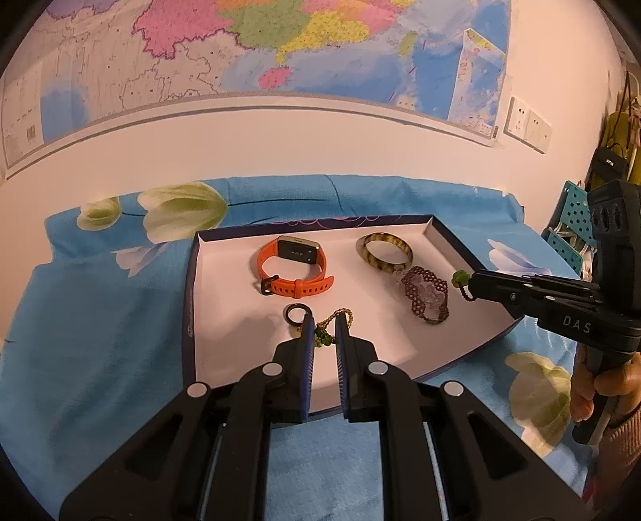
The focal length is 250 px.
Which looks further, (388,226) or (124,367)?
(388,226)

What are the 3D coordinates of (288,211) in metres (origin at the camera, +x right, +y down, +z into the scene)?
(-0.045, -0.062, 0.320)

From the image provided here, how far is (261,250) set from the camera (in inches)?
9.12

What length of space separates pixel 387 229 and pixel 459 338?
0.16m

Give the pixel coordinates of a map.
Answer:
[240,52]

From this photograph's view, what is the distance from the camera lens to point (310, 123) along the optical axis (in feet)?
0.93

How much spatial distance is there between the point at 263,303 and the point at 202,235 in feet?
0.32

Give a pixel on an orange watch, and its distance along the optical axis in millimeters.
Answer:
(295, 267), 244 millimeters

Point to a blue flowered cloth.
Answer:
[100,341]

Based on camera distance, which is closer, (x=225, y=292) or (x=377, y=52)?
(x=225, y=292)

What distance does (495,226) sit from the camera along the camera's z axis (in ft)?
1.30

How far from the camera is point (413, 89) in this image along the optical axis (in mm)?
276

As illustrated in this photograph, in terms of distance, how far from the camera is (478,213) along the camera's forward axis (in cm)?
43.3

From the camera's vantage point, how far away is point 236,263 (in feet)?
0.78

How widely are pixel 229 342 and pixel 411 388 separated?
14.7cm

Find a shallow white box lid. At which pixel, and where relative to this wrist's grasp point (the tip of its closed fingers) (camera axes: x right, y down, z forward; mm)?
(224, 281), offset (-91, -13, 87)

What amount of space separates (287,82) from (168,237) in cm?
24.8

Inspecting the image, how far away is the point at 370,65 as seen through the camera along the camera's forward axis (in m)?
0.24

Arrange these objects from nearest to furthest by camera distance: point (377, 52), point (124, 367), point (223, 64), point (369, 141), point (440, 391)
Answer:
point (440, 391), point (124, 367), point (223, 64), point (377, 52), point (369, 141)

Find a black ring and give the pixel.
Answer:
(297,314)

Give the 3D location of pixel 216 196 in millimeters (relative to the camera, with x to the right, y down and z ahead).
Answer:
(-134, -78, 284)

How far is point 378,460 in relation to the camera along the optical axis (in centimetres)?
11.8

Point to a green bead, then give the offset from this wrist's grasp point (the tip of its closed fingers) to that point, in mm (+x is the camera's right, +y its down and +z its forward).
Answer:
(460, 277), offset (107, -20, 40)
